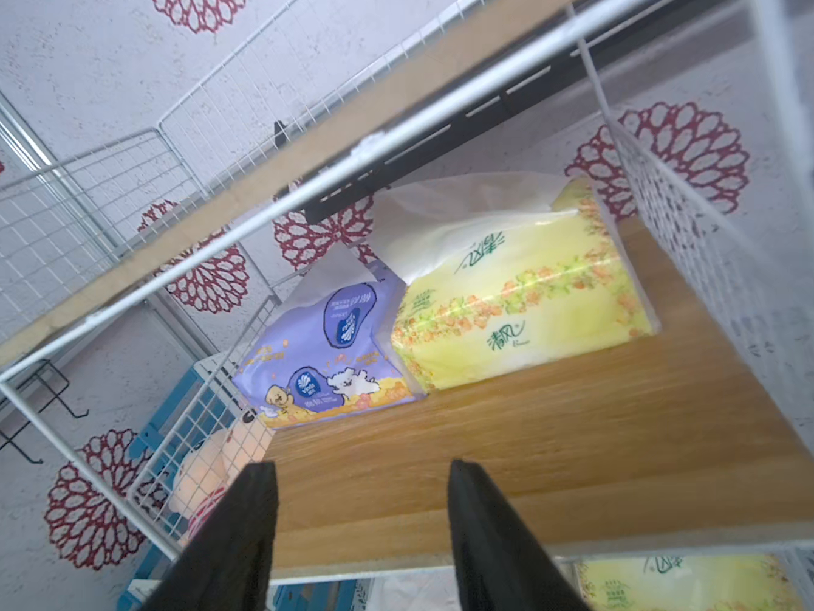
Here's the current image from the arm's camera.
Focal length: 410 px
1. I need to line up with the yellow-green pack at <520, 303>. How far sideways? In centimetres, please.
7.6 centimetres to the right
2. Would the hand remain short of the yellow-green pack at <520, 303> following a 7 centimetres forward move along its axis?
yes
